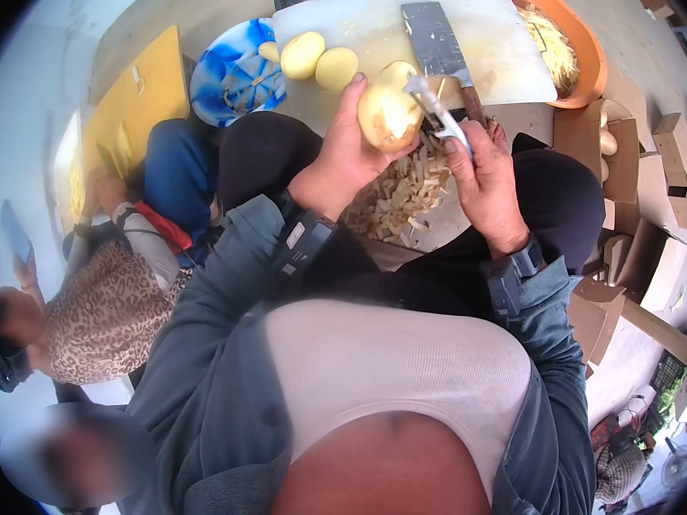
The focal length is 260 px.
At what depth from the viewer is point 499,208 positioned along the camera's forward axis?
8.44 inches

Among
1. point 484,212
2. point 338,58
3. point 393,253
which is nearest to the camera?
point 484,212

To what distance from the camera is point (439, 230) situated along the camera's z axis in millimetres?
708

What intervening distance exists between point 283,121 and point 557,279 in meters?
0.383

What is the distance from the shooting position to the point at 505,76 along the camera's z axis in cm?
35.2

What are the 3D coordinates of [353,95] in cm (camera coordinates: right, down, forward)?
(0.9, -16.4, 23.1)

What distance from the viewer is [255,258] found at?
0.257 metres

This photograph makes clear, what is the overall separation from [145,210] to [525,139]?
101.9 cm

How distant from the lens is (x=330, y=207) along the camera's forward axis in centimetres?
27.2

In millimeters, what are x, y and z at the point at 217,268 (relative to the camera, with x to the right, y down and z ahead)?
(-139, 12, 266)

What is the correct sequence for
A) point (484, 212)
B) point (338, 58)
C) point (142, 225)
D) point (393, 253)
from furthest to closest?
point (393, 253), point (142, 225), point (338, 58), point (484, 212)

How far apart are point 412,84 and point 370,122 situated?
0.215 ft

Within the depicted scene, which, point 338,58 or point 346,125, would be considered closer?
point 346,125

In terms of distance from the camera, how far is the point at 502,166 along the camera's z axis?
7.85 inches

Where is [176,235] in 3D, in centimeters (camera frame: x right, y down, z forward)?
(-35.4, -4.3, 47.7)

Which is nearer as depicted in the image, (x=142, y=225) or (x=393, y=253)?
(x=142, y=225)

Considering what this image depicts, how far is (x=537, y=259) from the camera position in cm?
21.9

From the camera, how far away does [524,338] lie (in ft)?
0.789

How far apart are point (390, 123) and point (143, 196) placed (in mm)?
590

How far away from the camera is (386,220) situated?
722 mm

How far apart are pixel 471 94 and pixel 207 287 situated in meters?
0.506

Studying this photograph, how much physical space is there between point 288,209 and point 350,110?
120mm
